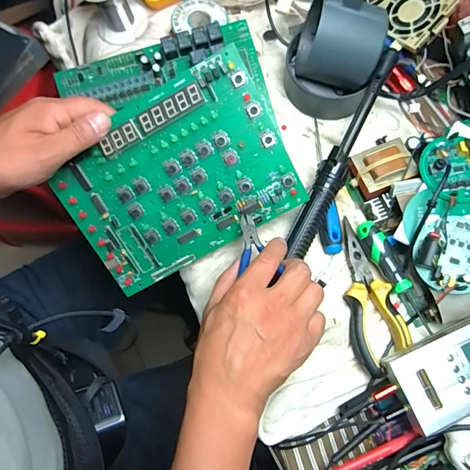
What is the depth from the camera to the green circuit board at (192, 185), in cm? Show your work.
Edges: (69, 215), (269, 100)
Physical size across the view: about 22.6 cm
Size in the image = sqrt((269 - 69)^2 + (215 - 100)^2) = 231 px
Focal length: about 370 px
Distance from the camera = focal length * physical size / size in the image = 370 * 22.6 / 231 = 36.2 cm
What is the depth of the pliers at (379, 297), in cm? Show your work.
Edges: (344, 216), (400, 351)
Physical size across the view: about 14.3 cm
Size in the image = sqrt((400 - 344)^2 + (351 - 216)^2) = 146 px
Distance from the camera = focal length * physical size / size in the image = 370 * 14.3 / 146 = 36.2 cm
